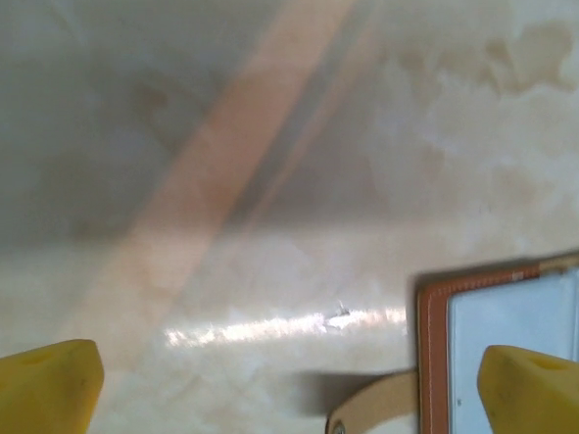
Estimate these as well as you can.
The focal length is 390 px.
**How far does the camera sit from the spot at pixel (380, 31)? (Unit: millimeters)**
~142 mm

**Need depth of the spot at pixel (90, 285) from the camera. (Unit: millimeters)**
~138 mm

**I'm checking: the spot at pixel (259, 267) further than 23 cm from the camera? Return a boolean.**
false

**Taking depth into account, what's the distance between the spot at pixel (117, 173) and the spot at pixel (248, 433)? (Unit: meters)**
~0.118 m

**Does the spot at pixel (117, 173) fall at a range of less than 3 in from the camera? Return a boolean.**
false

